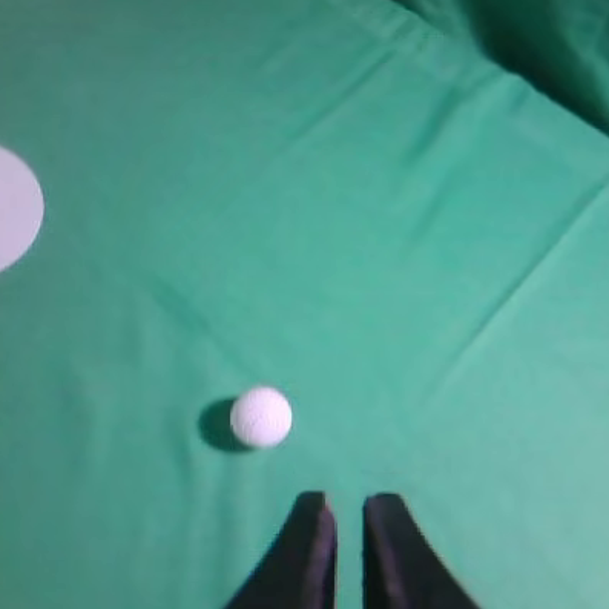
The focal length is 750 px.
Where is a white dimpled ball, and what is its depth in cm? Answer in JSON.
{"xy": [263, 411], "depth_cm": 48.3}
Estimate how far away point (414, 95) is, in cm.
65.5
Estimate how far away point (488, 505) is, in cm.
50.4
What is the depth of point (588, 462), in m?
0.52
